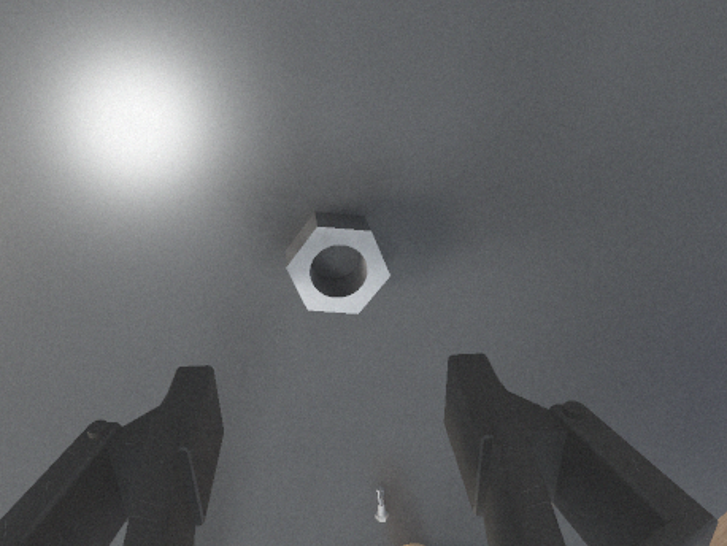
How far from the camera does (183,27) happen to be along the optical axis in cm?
19.0

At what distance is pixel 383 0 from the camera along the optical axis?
0.197 metres

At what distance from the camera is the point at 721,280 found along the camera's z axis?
271mm

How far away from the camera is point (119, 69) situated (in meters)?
0.192

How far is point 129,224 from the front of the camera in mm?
218

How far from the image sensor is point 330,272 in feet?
0.789

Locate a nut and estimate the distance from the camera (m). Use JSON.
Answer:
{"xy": [342, 288], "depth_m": 0.232}

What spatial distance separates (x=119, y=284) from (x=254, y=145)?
0.090 m

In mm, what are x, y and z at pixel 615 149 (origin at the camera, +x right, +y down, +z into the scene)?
(106, -53, 236)

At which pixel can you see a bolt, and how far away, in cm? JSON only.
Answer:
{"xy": [381, 510], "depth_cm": 30.0}

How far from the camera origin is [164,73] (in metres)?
0.195

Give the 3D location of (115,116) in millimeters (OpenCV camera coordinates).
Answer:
(-101, -63, 199)

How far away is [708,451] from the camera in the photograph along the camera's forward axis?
0.319m
